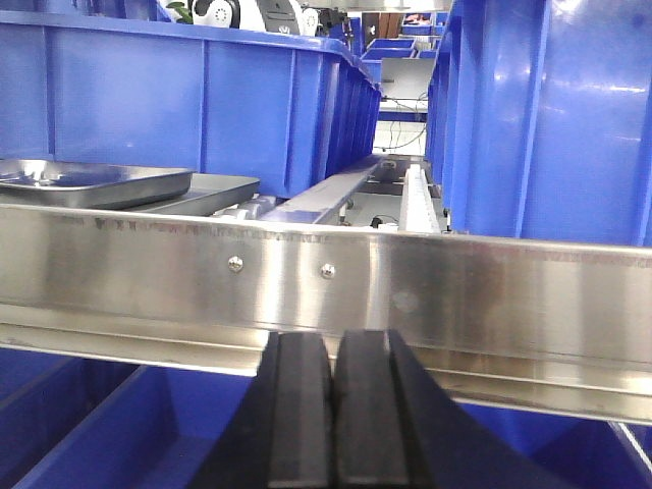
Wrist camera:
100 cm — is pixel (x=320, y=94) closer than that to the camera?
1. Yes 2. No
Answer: 1. Yes
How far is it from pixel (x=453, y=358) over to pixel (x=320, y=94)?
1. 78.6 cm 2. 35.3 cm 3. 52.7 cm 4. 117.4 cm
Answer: 2. 35.3 cm
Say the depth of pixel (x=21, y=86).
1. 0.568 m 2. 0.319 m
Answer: 1. 0.568 m
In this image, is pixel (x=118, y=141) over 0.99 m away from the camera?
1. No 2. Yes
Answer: 1. No
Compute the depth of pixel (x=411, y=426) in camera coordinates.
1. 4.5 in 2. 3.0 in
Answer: 2. 3.0 in
